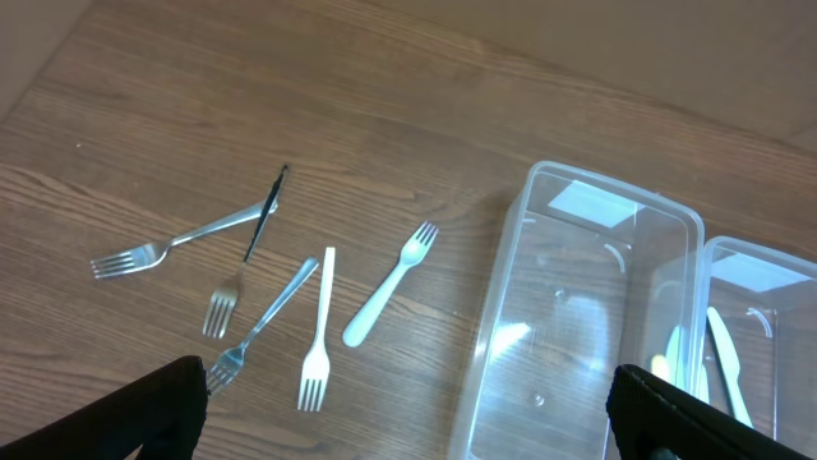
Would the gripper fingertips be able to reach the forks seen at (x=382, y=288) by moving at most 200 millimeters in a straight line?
no
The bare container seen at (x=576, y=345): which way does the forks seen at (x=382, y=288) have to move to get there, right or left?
right
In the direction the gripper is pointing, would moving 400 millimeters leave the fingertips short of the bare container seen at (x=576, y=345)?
no
